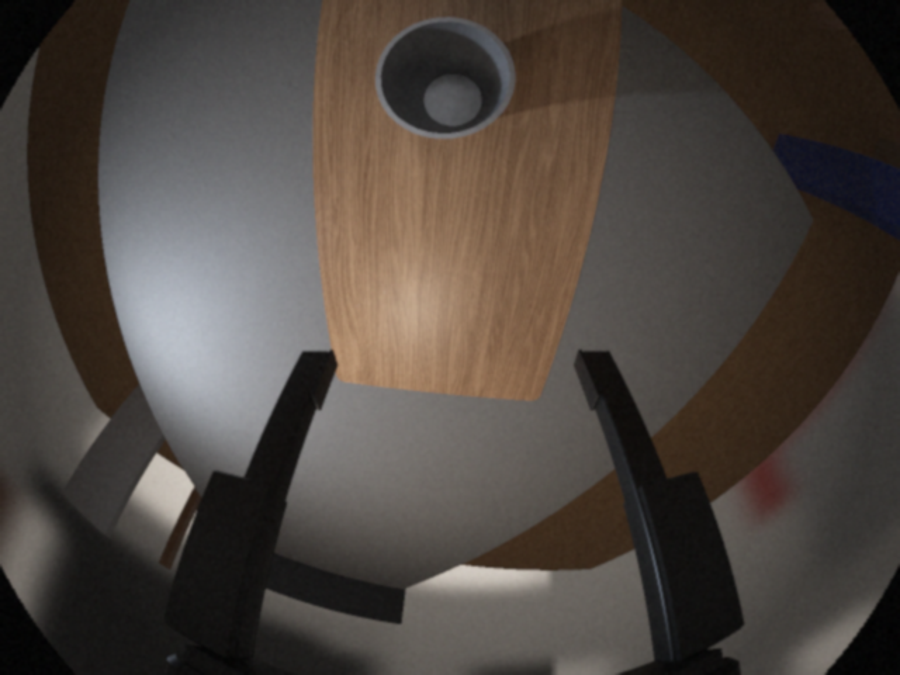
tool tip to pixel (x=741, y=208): 36.3 cm.
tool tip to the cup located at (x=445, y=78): 22.2 cm.
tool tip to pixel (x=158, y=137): 42.9 cm.
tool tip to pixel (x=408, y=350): 22.6 cm.
